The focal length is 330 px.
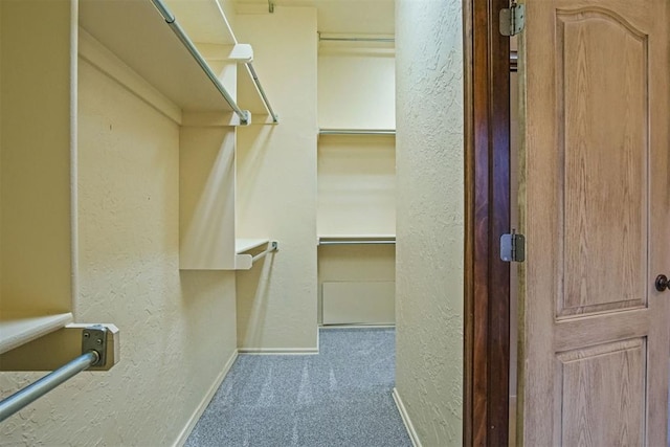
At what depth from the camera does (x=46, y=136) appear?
0.55 meters

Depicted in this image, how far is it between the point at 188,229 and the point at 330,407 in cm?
128

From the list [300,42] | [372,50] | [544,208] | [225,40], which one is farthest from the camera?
[372,50]

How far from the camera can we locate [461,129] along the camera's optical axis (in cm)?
109

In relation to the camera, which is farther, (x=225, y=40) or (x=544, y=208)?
(x=225, y=40)

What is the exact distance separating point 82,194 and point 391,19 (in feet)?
9.56

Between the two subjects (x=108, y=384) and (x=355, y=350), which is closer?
(x=108, y=384)

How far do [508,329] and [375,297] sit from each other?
7.47ft

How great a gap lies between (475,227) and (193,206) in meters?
1.31

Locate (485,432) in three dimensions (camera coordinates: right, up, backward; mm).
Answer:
(471, -657, -1023)

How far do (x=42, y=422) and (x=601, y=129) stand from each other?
5.98ft

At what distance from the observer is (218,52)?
5.36 ft

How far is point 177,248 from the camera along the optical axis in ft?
5.23

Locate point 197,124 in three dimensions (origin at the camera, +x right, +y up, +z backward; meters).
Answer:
(-0.69, 0.50, -1.63)

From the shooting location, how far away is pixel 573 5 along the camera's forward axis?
104 cm

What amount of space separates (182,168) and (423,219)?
3.98 feet

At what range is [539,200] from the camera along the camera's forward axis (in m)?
1.00

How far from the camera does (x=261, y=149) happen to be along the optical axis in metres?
2.67

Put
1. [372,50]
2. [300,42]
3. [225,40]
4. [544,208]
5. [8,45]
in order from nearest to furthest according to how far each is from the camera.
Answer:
[8,45]
[544,208]
[225,40]
[300,42]
[372,50]

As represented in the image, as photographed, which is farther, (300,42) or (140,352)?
(300,42)

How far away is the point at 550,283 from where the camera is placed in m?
1.02

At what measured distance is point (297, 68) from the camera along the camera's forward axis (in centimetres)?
267

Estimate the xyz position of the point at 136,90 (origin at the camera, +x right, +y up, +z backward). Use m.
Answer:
(-0.72, 0.49, -1.19)
